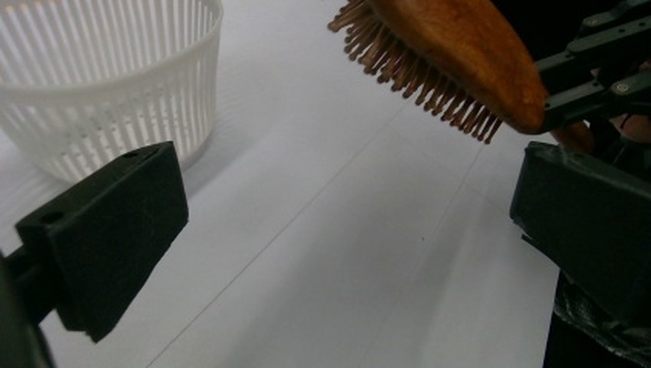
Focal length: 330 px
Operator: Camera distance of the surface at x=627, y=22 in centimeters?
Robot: Roughly 19.9 centimetres.
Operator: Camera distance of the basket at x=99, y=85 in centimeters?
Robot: Roughly 15.2 centimetres.
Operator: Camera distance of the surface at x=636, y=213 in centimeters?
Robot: Roughly 5.8 centimetres.
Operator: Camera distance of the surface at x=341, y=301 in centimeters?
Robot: Roughly 22.0 centimetres.
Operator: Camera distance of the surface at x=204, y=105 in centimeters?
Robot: Roughly 22.9 centimetres.
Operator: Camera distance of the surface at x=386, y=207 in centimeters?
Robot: Roughly 27.5 centimetres.
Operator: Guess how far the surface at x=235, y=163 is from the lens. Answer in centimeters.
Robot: Roughly 26.2 centimetres.
